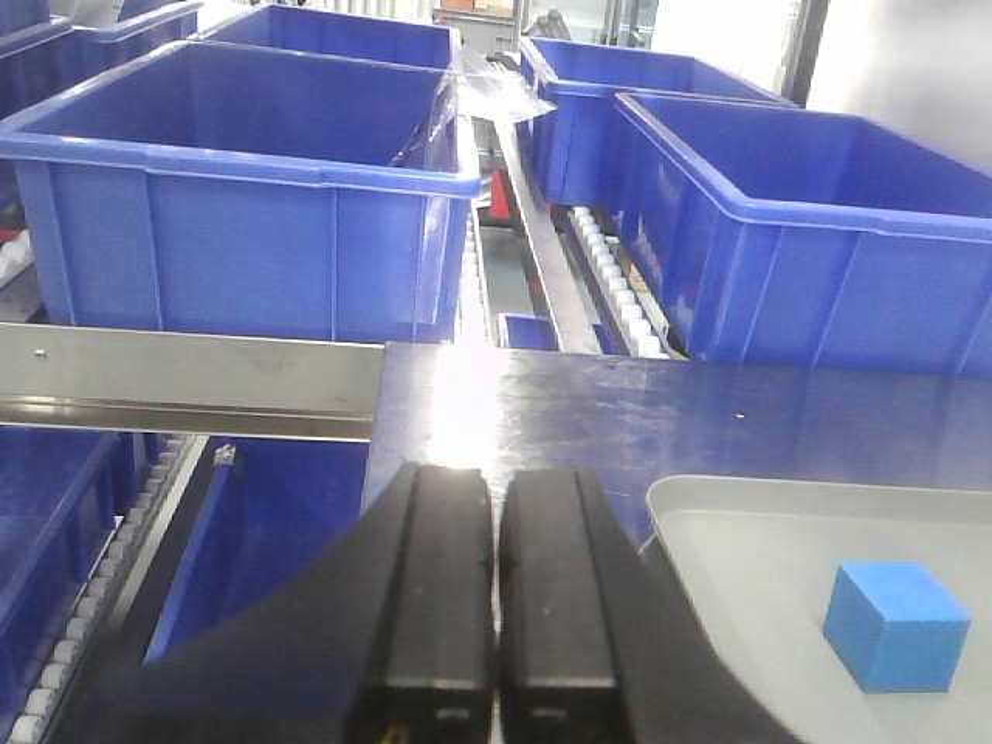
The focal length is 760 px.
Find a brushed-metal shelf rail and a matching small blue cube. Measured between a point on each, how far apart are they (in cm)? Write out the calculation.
Brushed-metal shelf rail: pixel (186, 389), depth ≈ 65.2 cm
Matching small blue cube: pixel (895, 623), depth ≈ 29.4 cm
Gap in the image plane ≈ 41.3 cm
Depth gap = 65.2 - 29.4 = 35.8 cm
Total distance = √(gap in the image plane² + depth gap²) = √(41.3² + 35.8²) = 54.7 cm
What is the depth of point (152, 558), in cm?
128.2
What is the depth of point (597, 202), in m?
1.00
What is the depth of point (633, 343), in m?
0.74
